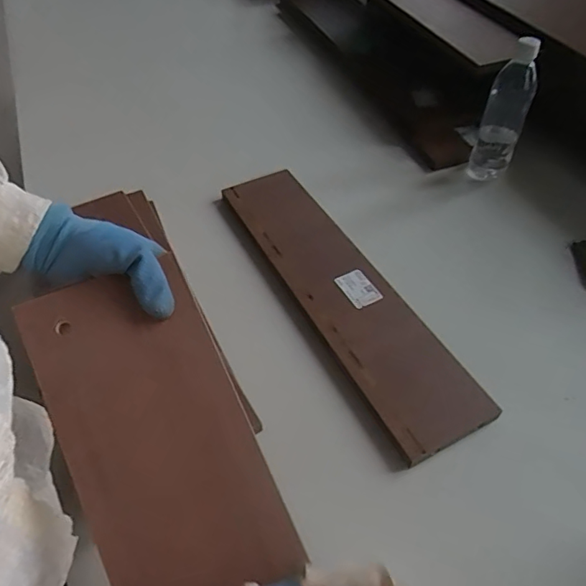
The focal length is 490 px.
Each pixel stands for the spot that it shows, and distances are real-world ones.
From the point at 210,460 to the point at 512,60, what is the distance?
0.729 m

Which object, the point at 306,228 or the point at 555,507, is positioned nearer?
the point at 555,507

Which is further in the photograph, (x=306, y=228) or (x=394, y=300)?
(x=306, y=228)

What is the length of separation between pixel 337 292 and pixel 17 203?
405mm

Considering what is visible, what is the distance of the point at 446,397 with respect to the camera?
564mm

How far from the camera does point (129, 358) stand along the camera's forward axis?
1.331 feet

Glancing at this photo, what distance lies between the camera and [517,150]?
37.62 inches

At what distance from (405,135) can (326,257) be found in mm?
411

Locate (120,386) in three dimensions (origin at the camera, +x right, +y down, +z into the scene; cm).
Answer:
(-14.0, 7.6, 39.9)

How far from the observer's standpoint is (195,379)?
414mm

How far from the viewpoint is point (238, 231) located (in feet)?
2.531

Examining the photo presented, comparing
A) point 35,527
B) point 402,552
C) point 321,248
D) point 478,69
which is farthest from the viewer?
point 478,69

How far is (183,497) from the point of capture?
1.252 feet

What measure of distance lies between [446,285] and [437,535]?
41.9cm

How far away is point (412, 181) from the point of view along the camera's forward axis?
2.827 ft

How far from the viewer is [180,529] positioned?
0.372m

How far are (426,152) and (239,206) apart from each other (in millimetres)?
373

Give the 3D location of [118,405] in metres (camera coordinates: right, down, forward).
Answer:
(-0.140, 0.091, 0.395)

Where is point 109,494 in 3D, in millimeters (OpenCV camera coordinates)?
(-141, 154, 376)

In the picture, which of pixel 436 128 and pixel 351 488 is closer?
pixel 351 488

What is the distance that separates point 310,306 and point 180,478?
0.313 metres

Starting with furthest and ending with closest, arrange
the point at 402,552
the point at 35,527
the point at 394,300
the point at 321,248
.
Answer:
the point at 321,248 → the point at 394,300 → the point at 402,552 → the point at 35,527

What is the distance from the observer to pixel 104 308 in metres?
0.410
